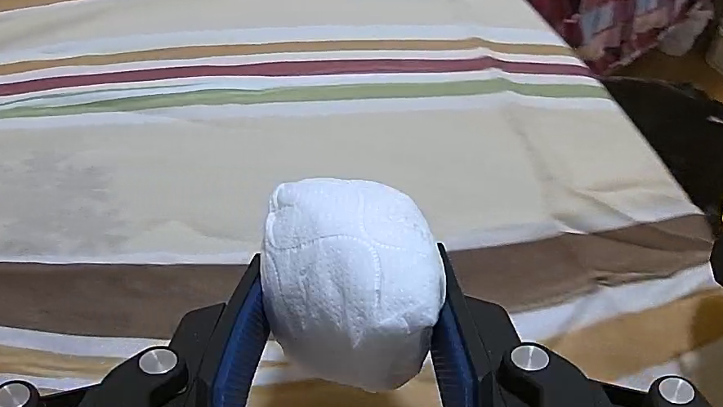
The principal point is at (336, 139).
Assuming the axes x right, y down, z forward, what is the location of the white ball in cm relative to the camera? (0.1, 2.2, 9.5)
